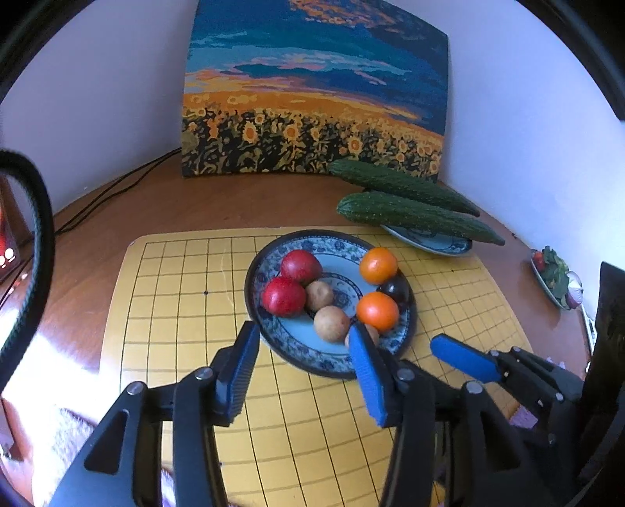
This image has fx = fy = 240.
Looking at the picture, what's the actual width of the red apple at (283, 295)?
a. 3.1 cm
b. 5.5 cm
Answer: a
Does the sunflower painting at (291, 85) or the yellow grid board at (304, 442) sit farther from the camera?
a. the yellow grid board
b. the sunflower painting
Answer: b
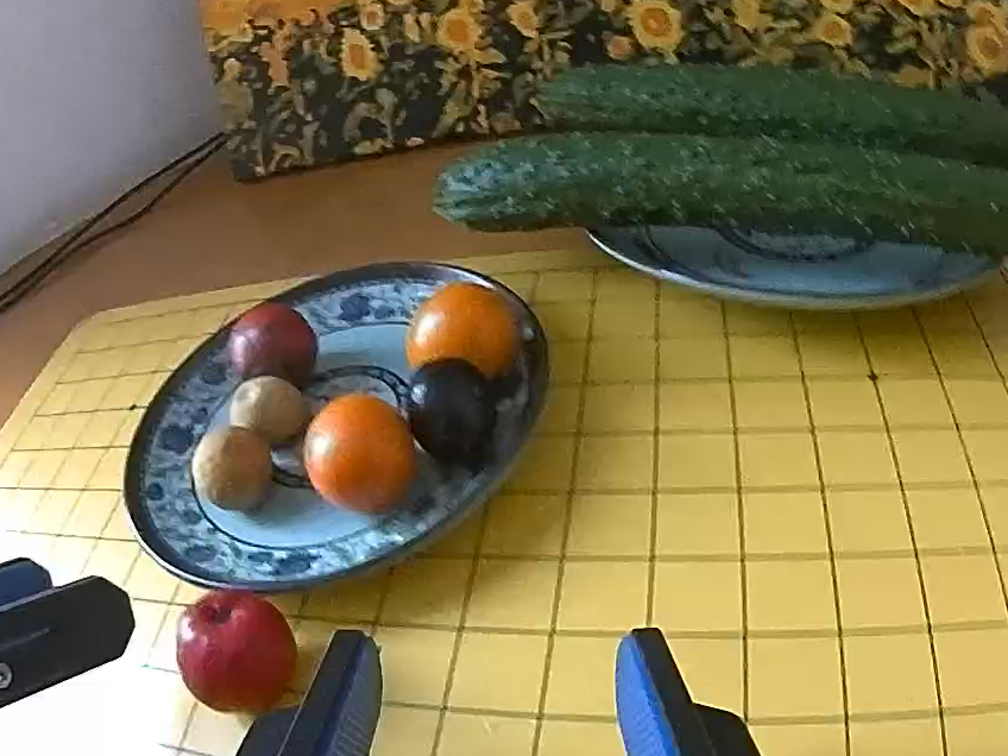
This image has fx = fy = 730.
Looking at the picture, what's the actual width of the orange at (358, 448)?
a. 3.1 cm
b. 1.9 cm
Answer: a
Does the red apple at (233, 636) or the plate at (741, 265) sit farther from the camera?
a. the plate
b. the red apple
Answer: a
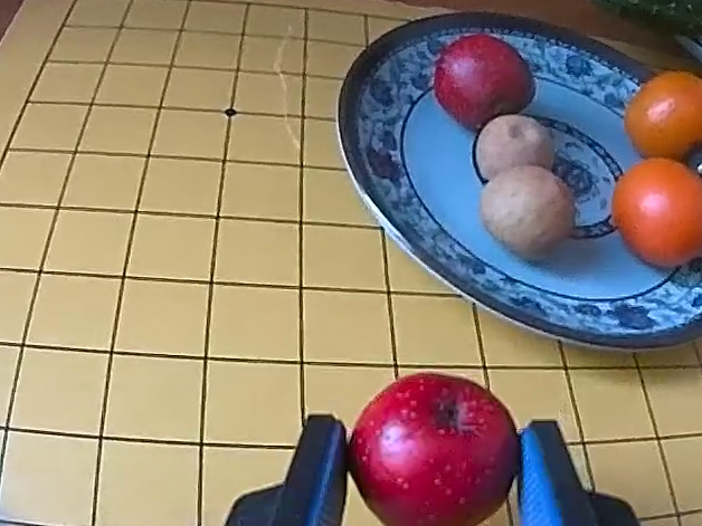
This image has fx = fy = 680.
Does the red apple at (432, 448) or the fruit plate at (407, 156) sit farther from the camera?
a. the red apple
b. the fruit plate
Answer: b
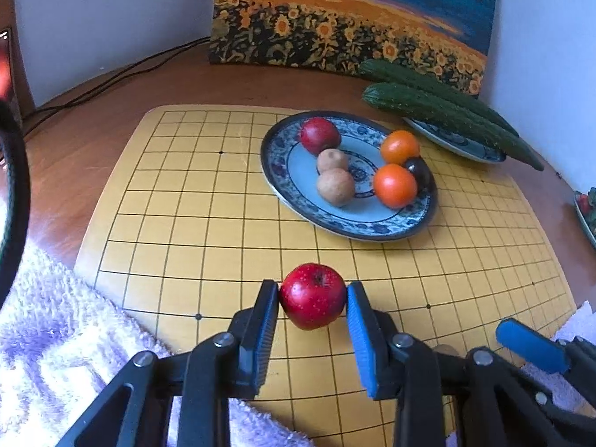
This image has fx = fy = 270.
Does the red apple at (312, 292) or the fruit plate at (288, 163) sit farther from the camera?
a. the fruit plate
b. the red apple
Answer: a
